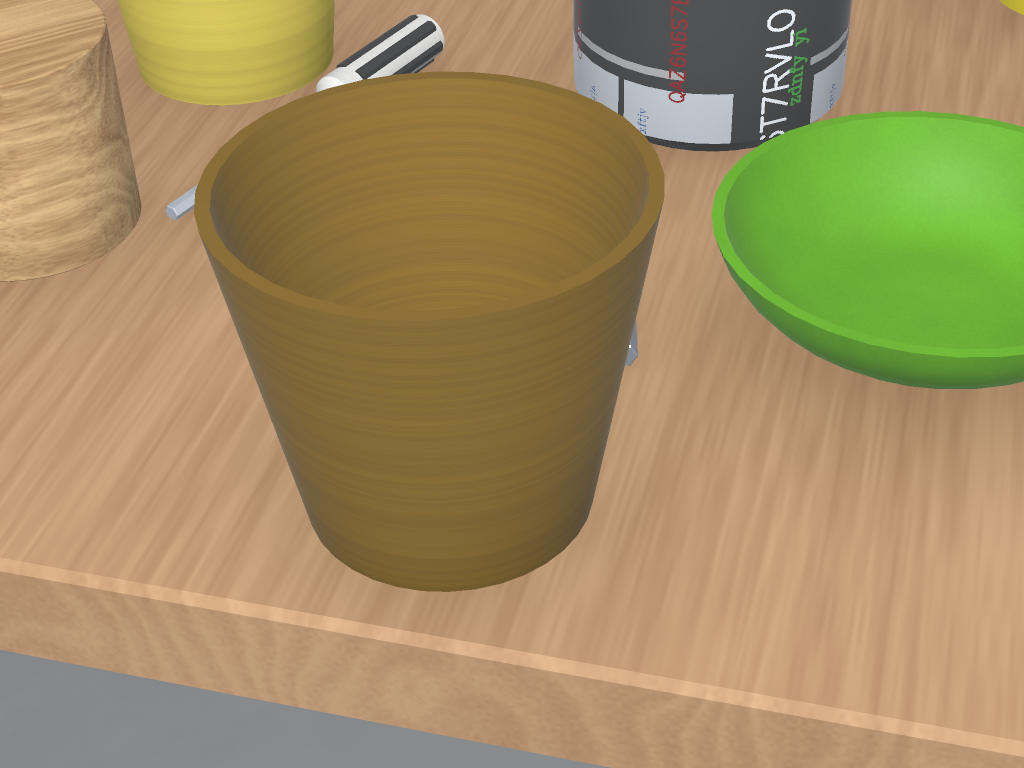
**Need to know the nearer one: the point at column 1018, row 96 or the bowl at column 886, row 244.**
the bowl at column 886, row 244

**Need to know the nearer one: the point at column 4, row 51 or the cup at column 443, row 394.**
the cup at column 443, row 394

**Need to know the nearer one: the point at column 26, row 213 or the point at column 89, row 563.**
the point at column 89, row 563

**Need to know the nearer one: the point at column 428, row 523 or the point at column 176, row 275.**
the point at column 428, row 523

**How much distance separates the camera from the point at column 916, row 121? Give it in cm.**
roughly 44.7 cm

